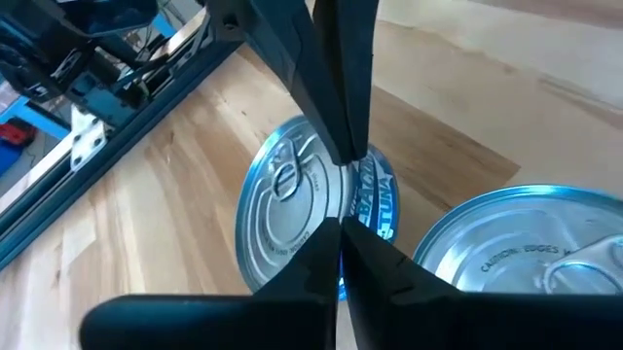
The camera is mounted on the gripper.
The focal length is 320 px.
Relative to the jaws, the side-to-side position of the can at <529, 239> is 6.2 cm to the right.
